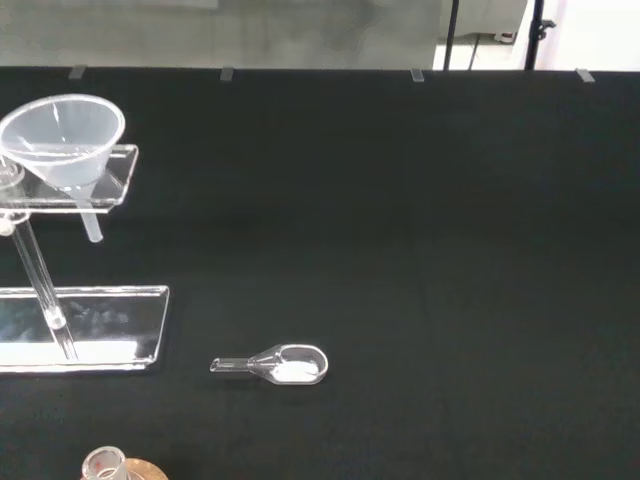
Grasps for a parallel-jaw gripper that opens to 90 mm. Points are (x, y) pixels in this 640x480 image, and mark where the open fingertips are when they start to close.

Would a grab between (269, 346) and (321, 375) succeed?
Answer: No

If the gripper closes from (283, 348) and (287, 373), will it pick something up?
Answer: Yes

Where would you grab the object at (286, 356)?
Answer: [[283, 386], [288, 340]]

